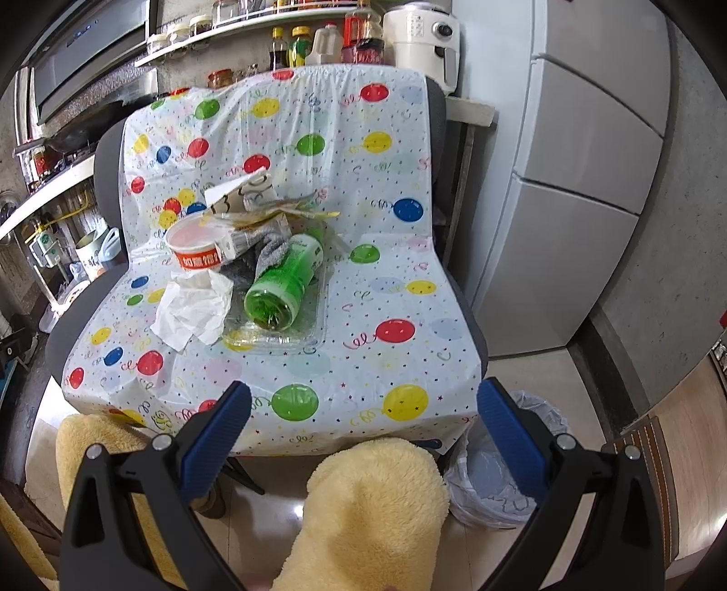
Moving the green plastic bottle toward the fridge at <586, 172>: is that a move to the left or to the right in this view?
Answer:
right
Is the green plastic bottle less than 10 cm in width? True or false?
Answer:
true
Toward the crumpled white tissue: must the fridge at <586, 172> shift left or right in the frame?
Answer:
left
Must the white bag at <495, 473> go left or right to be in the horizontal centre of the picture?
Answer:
left
